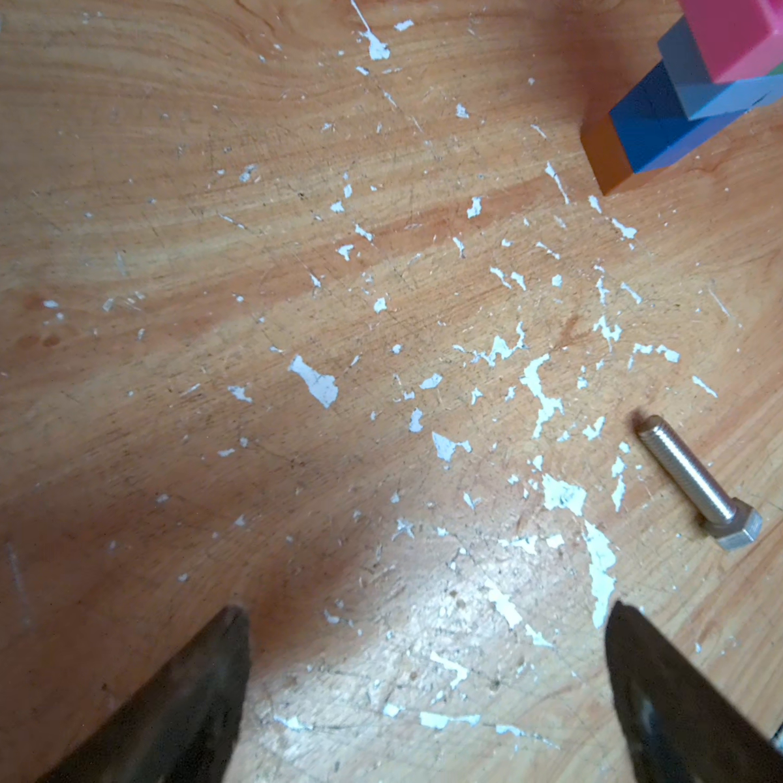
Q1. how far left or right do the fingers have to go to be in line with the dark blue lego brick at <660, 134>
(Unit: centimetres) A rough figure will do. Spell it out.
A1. eleven centimetres to the right

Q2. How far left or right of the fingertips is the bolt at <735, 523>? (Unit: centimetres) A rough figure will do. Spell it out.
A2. fourteen centimetres to the right

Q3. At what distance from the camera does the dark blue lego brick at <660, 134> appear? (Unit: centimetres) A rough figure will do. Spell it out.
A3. twenty centimetres

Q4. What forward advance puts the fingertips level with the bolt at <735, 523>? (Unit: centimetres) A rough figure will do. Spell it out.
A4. nine centimetres

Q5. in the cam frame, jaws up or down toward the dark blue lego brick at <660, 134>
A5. up

